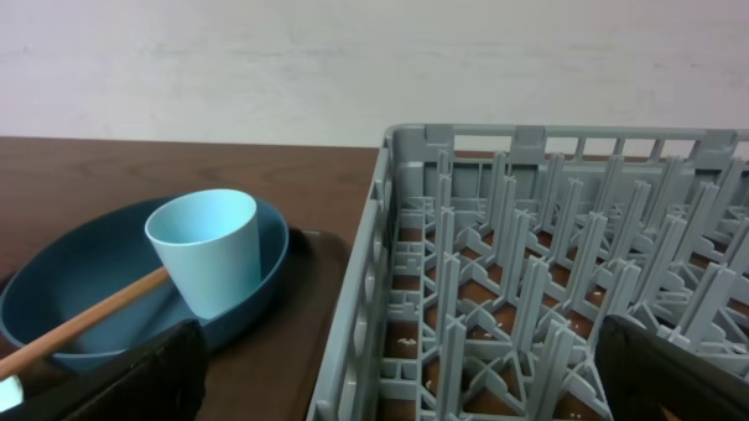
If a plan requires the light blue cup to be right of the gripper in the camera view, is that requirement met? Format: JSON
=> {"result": "no"}
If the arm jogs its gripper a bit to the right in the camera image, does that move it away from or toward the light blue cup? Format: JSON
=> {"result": "away from"}
